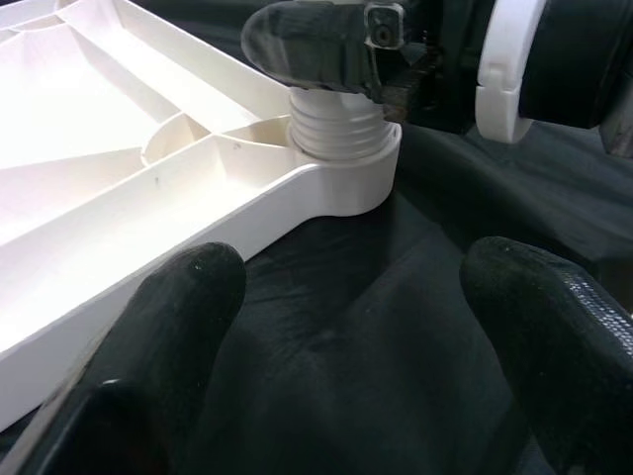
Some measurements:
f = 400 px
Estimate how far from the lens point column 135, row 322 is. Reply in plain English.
Maybe 0.062 meters.
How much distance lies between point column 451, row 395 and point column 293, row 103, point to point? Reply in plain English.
Approximately 0.116 meters.
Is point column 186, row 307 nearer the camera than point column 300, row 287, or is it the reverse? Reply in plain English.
It looks like point column 186, row 307 is nearer.
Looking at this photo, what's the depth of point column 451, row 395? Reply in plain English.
Maybe 0.128 meters.
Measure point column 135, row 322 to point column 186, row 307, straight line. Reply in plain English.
Roughly 0.009 meters in a straight line.
